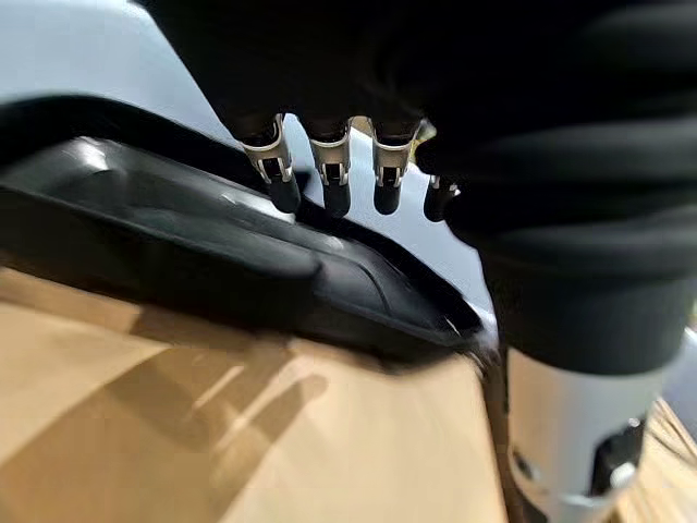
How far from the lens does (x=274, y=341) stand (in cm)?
19.2

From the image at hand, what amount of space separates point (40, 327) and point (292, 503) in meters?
0.122

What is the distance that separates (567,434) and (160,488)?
124 millimetres

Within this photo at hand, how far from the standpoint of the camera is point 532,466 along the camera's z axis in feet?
0.233

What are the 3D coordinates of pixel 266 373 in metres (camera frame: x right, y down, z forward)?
(-0.046, 0.046, 0.172)

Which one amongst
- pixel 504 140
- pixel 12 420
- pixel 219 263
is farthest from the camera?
pixel 219 263

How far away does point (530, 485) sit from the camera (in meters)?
0.073

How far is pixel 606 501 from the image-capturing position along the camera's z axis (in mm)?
67

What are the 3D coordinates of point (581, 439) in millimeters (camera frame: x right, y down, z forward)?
(41, 29, 63)

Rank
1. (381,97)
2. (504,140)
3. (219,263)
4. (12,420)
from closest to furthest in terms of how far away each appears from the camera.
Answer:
(504,140)
(381,97)
(12,420)
(219,263)

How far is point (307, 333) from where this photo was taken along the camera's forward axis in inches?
7.81

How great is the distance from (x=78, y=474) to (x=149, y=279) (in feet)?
0.288

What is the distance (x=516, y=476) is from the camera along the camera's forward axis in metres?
0.075

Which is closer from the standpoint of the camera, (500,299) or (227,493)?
(500,299)

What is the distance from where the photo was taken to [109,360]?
14.4 centimetres

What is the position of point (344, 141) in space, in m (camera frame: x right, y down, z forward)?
(-0.005, -0.063, 0.153)

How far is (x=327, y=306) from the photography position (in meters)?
0.184

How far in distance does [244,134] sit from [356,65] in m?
0.071

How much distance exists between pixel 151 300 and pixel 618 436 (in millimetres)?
192

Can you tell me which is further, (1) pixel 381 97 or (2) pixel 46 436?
(2) pixel 46 436

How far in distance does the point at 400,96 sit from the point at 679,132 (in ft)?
0.137

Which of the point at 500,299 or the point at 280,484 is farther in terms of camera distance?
the point at 280,484

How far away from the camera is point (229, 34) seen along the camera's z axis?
0.222ft
